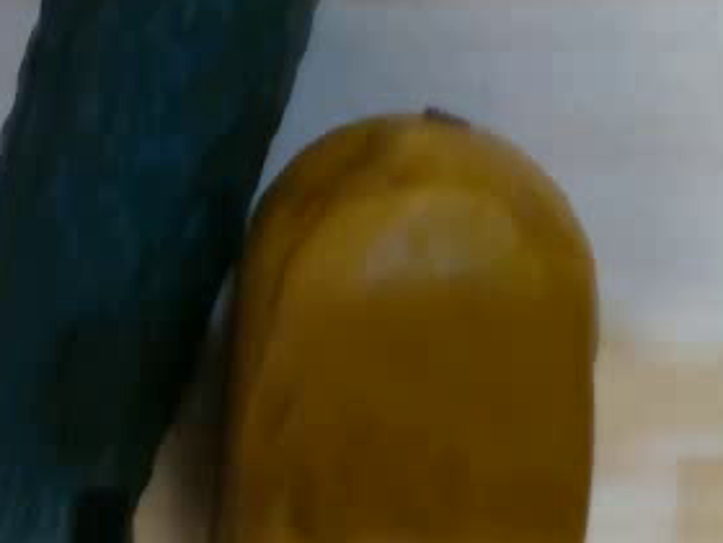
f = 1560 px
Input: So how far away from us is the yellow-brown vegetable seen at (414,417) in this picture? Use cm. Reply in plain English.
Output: The estimated depth of the yellow-brown vegetable seen at (414,417) from the camera is 20.5cm.
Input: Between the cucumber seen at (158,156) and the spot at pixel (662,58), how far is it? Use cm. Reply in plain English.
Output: Measured point to point, the spot at pixel (662,58) and the cucumber seen at (158,156) are 8.8cm apart.
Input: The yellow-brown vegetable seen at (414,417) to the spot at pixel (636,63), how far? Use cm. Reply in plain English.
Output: The distance from the yellow-brown vegetable seen at (414,417) to the spot at pixel (636,63) is 8.4cm.
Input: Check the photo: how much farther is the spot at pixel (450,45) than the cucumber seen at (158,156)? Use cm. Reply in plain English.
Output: The depth gap between the cucumber seen at (158,156) and the farther spot at pixel (450,45) is 4.1cm.
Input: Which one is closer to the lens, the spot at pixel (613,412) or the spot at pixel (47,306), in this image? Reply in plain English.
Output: The spot at pixel (613,412) and the spot at pixel (47,306) differ in depth, and the closer of them is the spot at pixel (47,306).
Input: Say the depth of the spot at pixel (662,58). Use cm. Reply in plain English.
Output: The distance from the camera to the spot at pixel (662,58) is 25.9cm.
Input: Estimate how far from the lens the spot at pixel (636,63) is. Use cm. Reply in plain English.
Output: Judging by eye, the spot at pixel (636,63) is 25.9cm from the camera.
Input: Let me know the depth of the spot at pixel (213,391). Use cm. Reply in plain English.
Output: Judging by eye, the spot at pixel (213,391) is 26.0cm from the camera.
